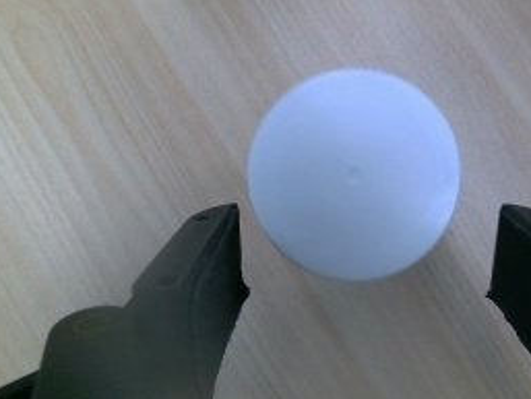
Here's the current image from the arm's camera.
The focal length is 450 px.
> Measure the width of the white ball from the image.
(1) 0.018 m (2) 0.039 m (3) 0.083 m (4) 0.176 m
(2)
